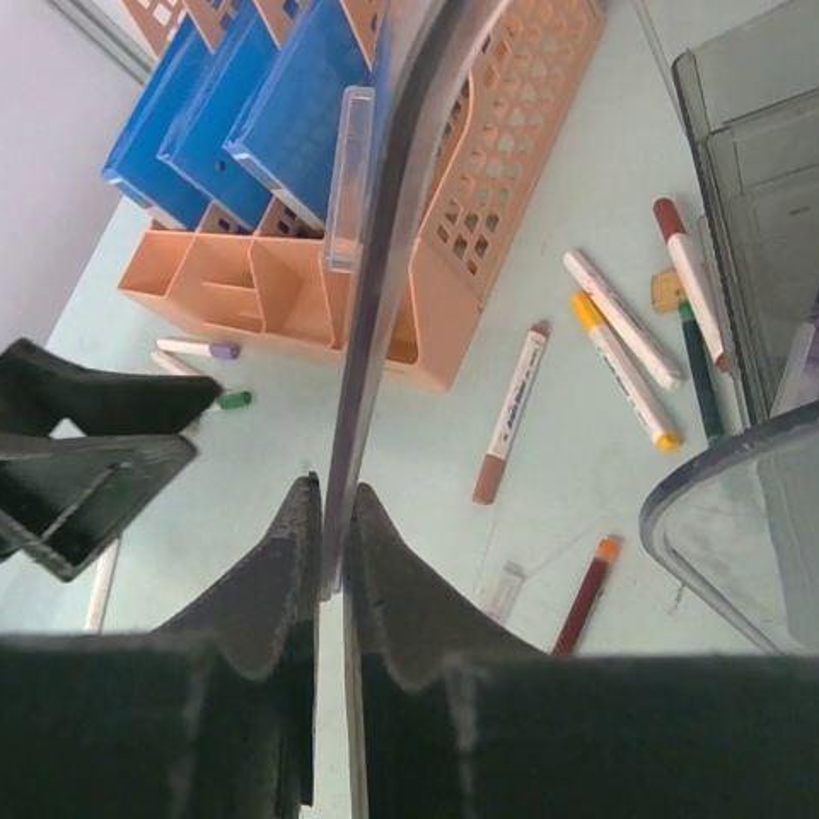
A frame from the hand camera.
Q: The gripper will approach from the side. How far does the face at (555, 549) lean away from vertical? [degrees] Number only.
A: 90
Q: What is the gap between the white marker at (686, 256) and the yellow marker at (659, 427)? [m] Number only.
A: 0.036
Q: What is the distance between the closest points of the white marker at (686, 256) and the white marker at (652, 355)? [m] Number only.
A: 0.018
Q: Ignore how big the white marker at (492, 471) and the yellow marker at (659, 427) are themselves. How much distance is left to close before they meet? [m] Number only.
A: 0.024
